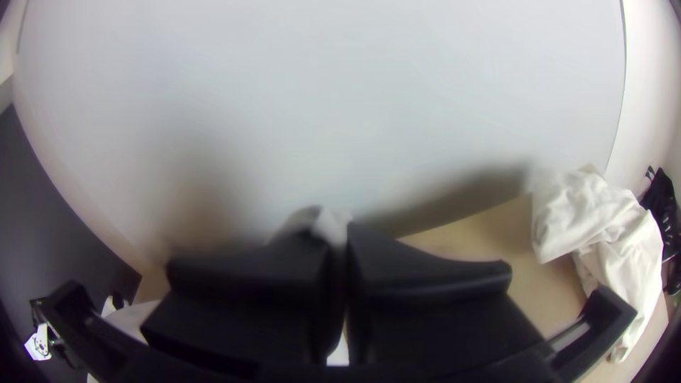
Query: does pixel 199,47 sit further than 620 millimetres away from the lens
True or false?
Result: False.
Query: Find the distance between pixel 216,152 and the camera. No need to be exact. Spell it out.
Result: Four hundred three millimetres.
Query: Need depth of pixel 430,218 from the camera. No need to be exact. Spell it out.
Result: Five hundred seven millimetres.
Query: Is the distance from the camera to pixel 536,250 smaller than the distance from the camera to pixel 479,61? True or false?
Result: True.
